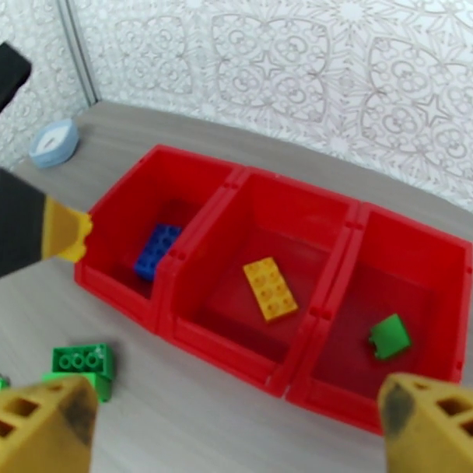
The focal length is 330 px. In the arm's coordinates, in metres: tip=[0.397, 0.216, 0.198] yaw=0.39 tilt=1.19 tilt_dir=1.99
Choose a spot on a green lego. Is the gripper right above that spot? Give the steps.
Green lego: at (389, 335)
Where the gripper would land: (267, 442)
Gap right in the picture ≈ 0.111 m
Gap up in the picture ≈ 0.079 m
Picture right, in the arm's axes = (cos(yaw), sin(yaw)) = (cos(0.39), sin(0.39)) = (0.925, 0.380)
Picture up, in the arm's axes = (-sin(yaw), cos(yaw)) = (-0.380, 0.925)
Move = gap right * picture right + gap up * picture up = 0.111 * (0.925, 0.380) + 0.079 * (-0.380, 0.925) = (0.073, 0.115) m
Goal = tip + move = (0.397, 0.216) + (0.073, 0.115) = (0.470, 0.331) m
Distance to move = sqrt(0.073^2 + 0.115^2) = 0.136 m
Lined up (within 0.02 m)? 0.136 >= 0.02, so no
